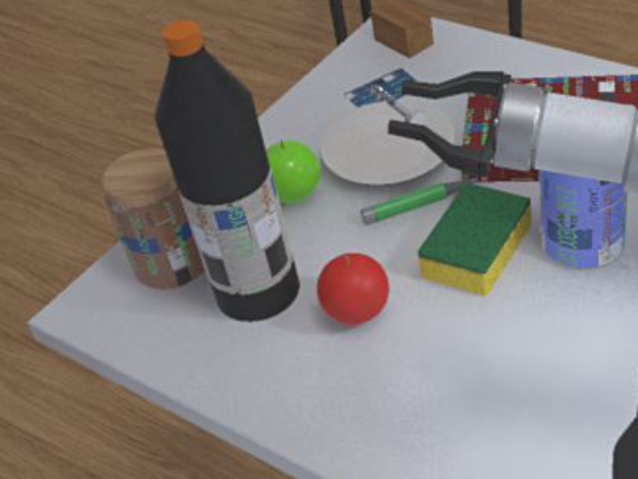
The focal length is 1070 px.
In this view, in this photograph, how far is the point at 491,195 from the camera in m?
1.10

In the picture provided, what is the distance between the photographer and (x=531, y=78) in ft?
4.10

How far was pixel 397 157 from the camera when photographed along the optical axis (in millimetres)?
1225

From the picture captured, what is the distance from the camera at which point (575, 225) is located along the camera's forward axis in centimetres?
101.1

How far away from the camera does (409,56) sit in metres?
1.37

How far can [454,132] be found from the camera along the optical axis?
1214mm

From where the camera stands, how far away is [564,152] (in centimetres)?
69.4
